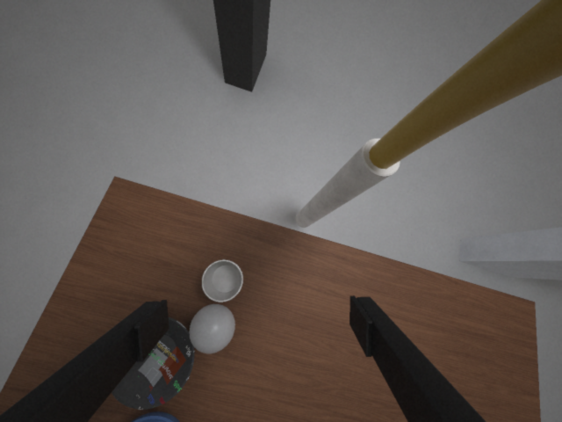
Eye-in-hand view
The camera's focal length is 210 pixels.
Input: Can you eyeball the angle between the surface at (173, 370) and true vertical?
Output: 51 degrees.
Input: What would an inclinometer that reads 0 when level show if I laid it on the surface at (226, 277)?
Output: 0 degrees.
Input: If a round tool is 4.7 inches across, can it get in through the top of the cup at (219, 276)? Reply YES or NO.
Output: NO.
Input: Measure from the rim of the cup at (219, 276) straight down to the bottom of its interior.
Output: 1.7 inches.
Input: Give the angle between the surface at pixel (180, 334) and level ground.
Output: 40 degrees.
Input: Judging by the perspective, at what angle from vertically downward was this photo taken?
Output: 16 degrees.
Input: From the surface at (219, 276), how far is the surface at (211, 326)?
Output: 3.5 inches.
